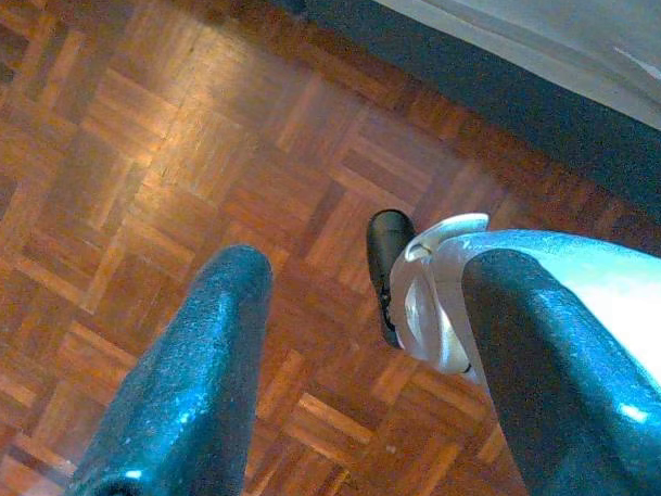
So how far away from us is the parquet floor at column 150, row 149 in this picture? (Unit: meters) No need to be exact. About 0.68 m.
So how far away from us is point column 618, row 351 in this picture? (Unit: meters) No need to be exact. About 0.06 m.
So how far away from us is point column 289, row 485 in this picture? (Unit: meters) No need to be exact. About 0.74 m.
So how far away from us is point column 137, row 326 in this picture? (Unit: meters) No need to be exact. About 0.72 m.
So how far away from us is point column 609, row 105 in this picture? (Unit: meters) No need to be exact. About 0.37 m.
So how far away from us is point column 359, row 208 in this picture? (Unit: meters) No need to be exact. About 0.67 m.
